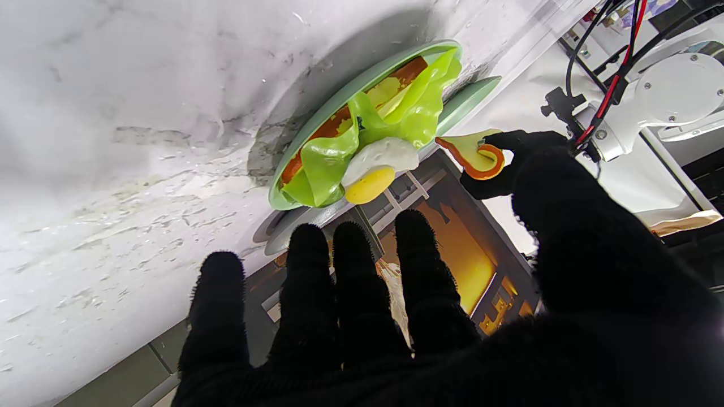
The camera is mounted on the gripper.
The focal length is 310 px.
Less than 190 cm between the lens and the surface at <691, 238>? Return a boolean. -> False
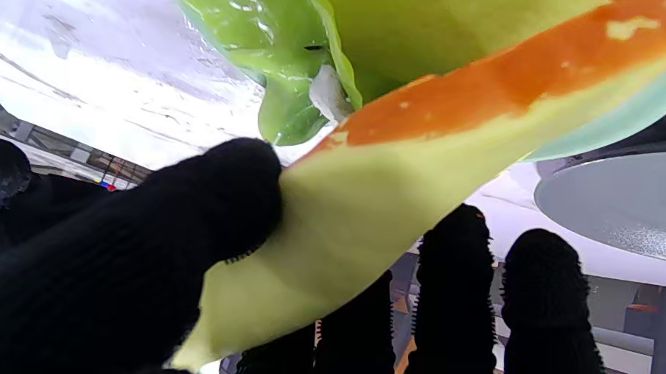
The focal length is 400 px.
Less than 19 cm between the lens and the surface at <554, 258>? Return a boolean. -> True
